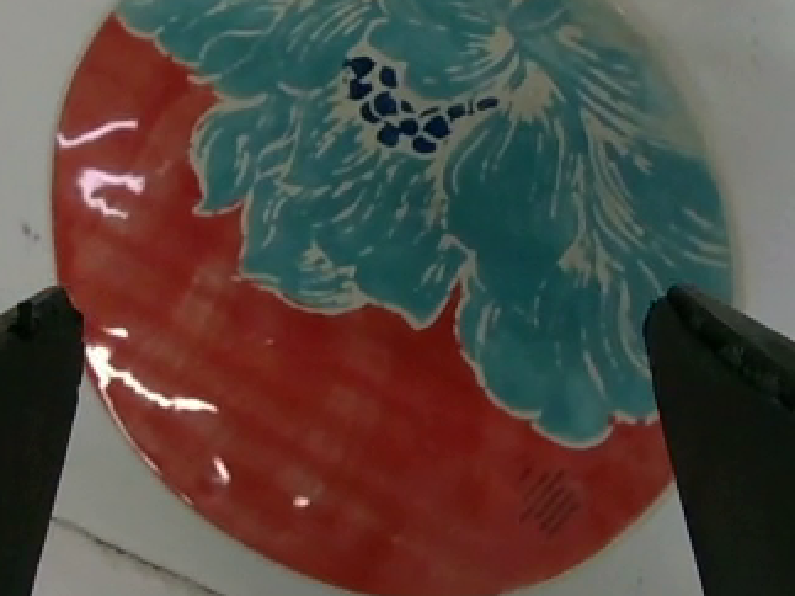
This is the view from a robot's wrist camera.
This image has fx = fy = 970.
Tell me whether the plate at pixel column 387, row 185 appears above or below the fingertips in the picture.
above

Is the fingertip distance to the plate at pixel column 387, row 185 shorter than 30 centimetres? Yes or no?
yes

